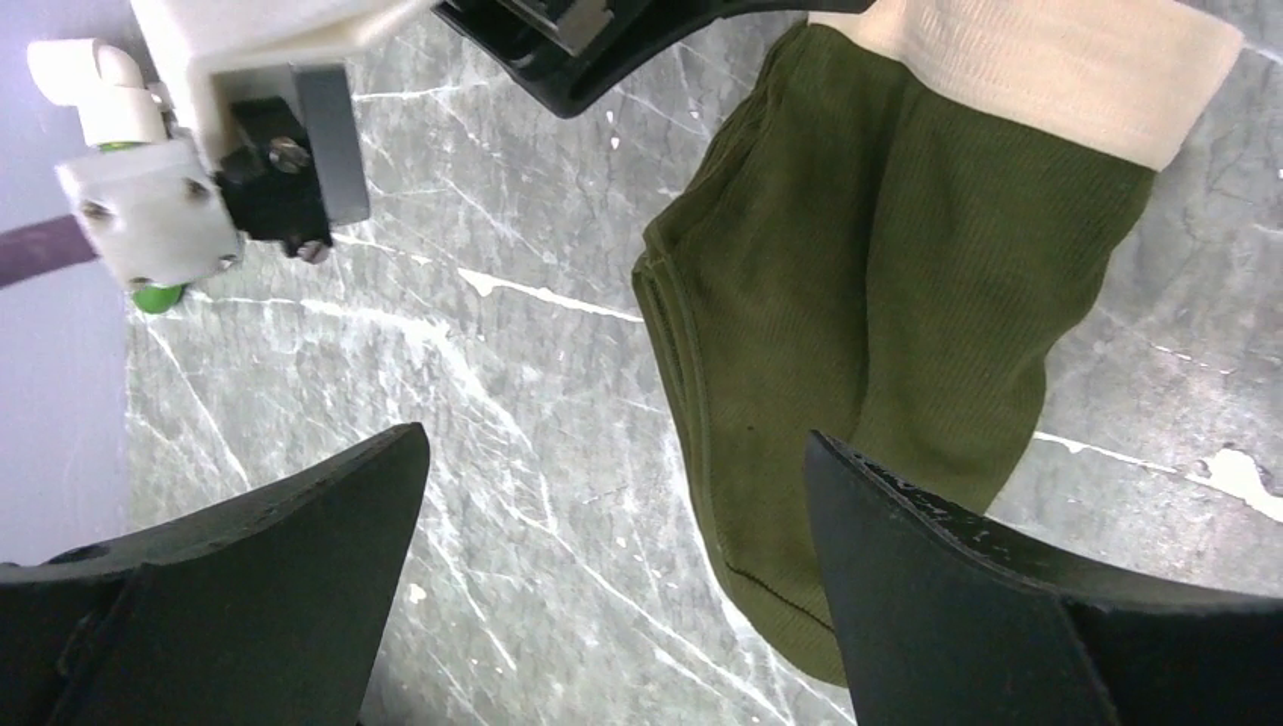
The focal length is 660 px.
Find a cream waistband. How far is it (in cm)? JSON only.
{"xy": [1102, 71], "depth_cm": 17.0}
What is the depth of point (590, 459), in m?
0.298
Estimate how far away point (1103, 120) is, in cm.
17.4
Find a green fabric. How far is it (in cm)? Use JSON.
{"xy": [870, 271], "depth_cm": 21.3}
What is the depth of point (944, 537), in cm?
8.6
